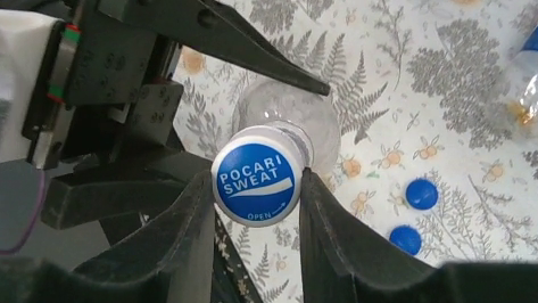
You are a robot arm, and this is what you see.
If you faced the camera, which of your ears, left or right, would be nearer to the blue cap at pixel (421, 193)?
left
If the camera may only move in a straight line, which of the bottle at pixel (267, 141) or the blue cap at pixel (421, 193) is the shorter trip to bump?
the bottle
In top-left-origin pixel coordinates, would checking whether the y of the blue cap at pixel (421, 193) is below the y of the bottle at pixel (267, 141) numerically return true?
no
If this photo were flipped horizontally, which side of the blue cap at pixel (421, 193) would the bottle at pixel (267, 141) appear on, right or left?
right
